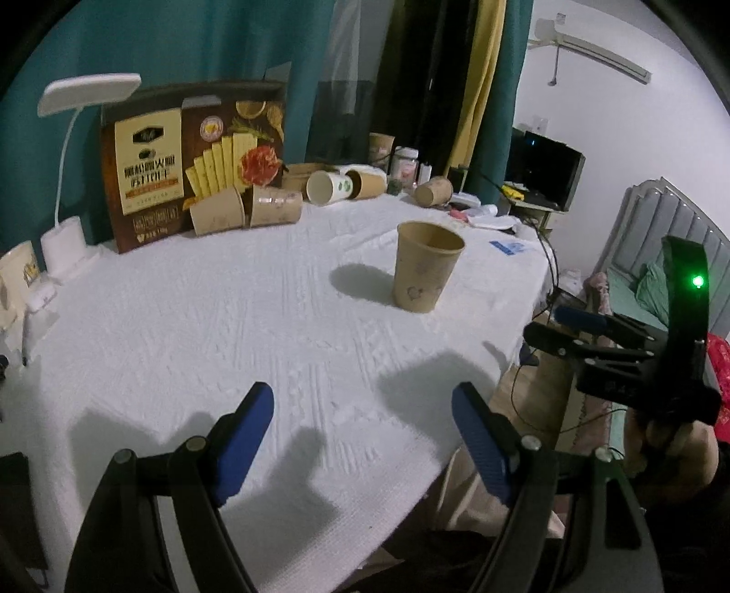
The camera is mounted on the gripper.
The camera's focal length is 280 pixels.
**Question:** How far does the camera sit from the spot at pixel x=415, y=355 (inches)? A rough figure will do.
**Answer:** 10 in.

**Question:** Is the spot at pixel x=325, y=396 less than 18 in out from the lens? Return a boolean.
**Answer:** True

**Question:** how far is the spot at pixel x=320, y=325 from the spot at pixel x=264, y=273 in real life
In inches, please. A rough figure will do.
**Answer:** 5 in.

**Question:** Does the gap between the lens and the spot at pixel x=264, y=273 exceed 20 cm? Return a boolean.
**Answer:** True

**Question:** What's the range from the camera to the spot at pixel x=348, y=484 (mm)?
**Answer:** 158 mm.

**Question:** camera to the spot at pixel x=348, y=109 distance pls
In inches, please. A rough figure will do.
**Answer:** 48 in.

